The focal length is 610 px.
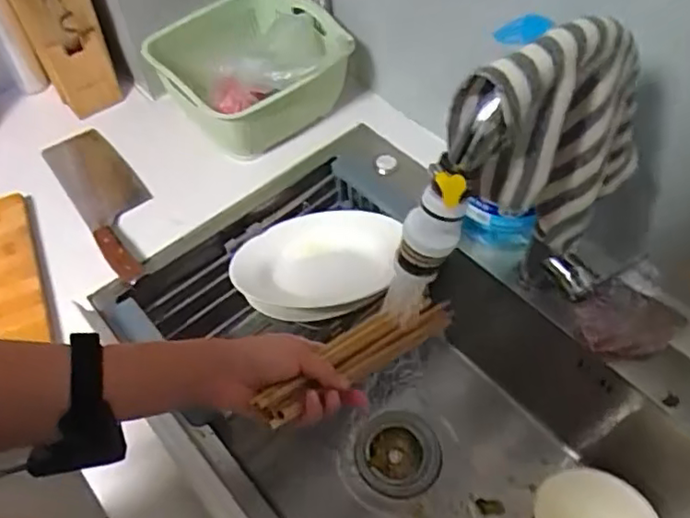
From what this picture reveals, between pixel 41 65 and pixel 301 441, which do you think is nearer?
pixel 301 441

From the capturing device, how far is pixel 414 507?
0.770 meters

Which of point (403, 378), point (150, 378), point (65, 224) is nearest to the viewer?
point (150, 378)

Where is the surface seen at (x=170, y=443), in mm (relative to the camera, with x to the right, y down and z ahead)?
(-163, 173, 568)

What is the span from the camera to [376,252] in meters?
0.792

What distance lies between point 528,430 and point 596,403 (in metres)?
0.100

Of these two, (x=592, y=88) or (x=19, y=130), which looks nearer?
(x=592, y=88)

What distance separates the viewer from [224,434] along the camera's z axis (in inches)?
25.30

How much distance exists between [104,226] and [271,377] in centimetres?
38.4

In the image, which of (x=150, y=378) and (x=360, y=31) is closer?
(x=150, y=378)

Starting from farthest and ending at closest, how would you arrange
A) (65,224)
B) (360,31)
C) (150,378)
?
(360,31) → (65,224) → (150,378)

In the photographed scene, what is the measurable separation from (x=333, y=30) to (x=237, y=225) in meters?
0.297

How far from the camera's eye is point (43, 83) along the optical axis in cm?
90.3

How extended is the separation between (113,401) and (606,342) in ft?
1.557

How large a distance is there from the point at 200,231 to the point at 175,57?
0.263 m

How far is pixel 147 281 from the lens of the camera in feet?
2.511

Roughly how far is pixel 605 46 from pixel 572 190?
12.6cm

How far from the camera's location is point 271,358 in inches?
19.31

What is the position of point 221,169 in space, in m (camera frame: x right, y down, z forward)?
(-0.182, -0.132, 0.898)

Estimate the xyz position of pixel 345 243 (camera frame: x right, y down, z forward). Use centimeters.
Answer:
(0.1, -2.0, 81.0)

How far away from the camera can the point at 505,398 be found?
874mm

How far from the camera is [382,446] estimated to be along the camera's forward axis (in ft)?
2.700

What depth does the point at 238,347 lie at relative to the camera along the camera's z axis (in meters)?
0.485
